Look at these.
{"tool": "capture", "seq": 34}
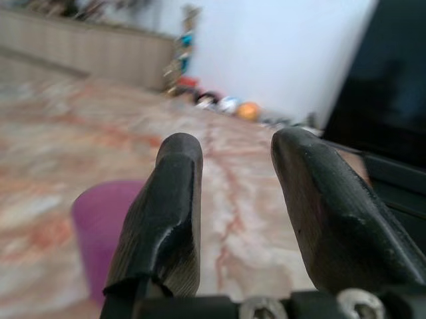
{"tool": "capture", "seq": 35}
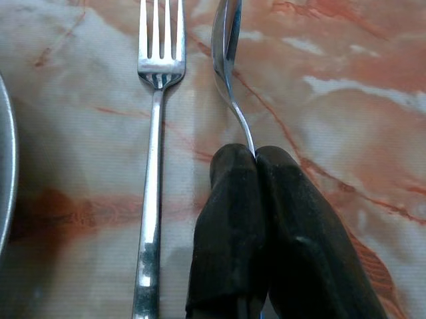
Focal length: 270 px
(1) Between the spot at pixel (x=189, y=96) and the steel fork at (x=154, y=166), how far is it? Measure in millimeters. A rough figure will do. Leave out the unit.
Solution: 41
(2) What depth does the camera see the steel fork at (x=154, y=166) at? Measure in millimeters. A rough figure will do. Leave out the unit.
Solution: 107
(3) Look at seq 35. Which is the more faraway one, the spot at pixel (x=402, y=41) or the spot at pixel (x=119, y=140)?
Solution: spot at pixel (x=402, y=41)
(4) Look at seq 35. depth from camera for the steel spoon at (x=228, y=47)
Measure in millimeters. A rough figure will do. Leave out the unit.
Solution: 123
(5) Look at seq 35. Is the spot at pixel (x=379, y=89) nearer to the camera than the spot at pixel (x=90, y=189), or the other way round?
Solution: spot at pixel (x=90, y=189)
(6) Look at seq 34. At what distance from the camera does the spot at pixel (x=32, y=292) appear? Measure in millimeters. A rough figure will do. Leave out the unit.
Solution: 210
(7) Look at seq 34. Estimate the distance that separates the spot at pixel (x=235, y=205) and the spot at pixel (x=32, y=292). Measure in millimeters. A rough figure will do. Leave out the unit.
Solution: 251
